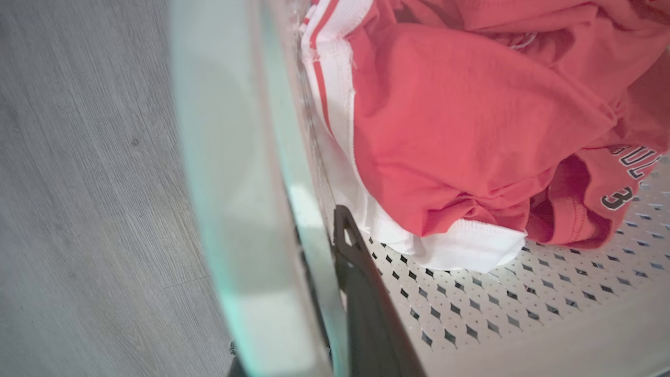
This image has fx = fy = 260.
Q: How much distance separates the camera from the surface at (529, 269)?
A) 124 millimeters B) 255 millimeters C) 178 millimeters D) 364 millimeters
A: C
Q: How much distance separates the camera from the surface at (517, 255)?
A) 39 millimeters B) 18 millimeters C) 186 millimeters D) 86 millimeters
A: C
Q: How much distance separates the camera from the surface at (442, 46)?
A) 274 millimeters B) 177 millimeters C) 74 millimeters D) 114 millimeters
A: D
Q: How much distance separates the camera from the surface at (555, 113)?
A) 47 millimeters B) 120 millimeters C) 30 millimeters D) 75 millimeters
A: B
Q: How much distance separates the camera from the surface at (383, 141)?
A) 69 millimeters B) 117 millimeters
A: B
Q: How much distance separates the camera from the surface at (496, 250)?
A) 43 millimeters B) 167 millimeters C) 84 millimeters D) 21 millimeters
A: B
